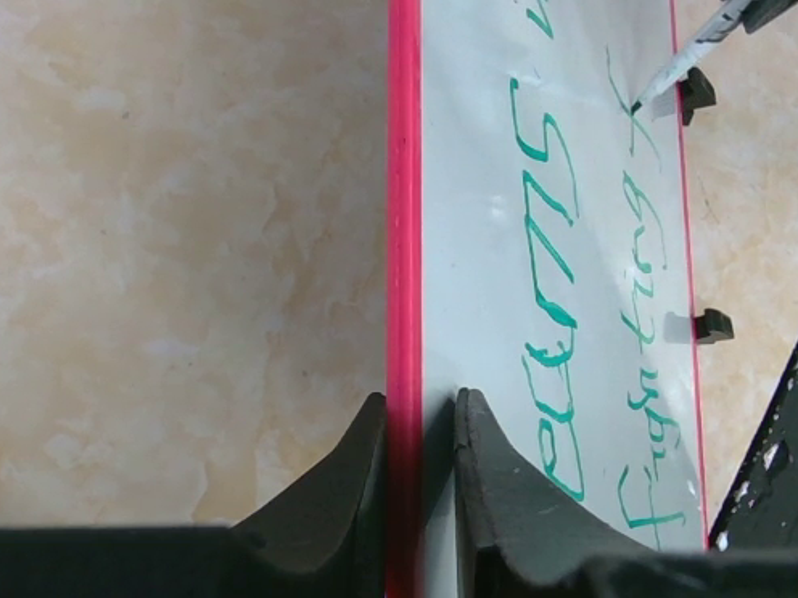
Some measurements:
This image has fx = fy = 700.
### Turn this picture through a full turn: is the white marker at (723, 21) then on the right or left of it?
[A] right [B] left
A

### In the camera image, does the white marker at (723, 21) fail to be on the gripper's right?
[A] no [B] yes
A

